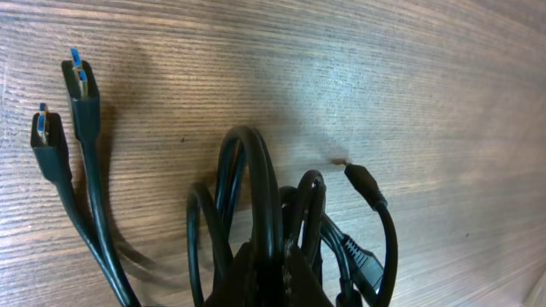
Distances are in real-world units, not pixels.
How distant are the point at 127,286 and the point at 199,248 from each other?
0.042 m

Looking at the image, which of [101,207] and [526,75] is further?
[526,75]

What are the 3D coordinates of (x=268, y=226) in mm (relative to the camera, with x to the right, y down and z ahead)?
(-1, 22, 84)

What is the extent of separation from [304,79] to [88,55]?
0.102m

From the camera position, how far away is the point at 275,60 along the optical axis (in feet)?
0.484

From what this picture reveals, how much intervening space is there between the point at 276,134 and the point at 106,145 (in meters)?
0.086

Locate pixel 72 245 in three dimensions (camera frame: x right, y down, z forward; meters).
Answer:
(-0.097, 0.044, 0.136)

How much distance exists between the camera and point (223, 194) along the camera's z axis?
154mm

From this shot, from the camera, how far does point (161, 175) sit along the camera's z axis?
143mm

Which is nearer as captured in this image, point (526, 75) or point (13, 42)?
point (13, 42)

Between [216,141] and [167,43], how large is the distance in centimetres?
5.2

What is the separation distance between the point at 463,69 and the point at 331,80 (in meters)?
0.128

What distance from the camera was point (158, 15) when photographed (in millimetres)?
116

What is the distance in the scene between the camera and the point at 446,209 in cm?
30.3

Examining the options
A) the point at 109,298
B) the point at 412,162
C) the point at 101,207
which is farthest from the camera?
the point at 412,162

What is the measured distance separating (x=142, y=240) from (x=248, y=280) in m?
0.105

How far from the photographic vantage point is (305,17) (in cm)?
14.6

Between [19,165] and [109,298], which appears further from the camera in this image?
[109,298]

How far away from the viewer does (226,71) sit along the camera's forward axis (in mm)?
138

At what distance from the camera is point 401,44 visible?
0.183 meters

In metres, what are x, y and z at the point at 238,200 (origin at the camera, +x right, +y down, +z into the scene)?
(-0.021, 0.028, 0.171)

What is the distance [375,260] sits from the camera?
0.579 feet

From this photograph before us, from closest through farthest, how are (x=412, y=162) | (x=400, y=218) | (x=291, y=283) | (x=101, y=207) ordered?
(x=291, y=283), (x=101, y=207), (x=412, y=162), (x=400, y=218)
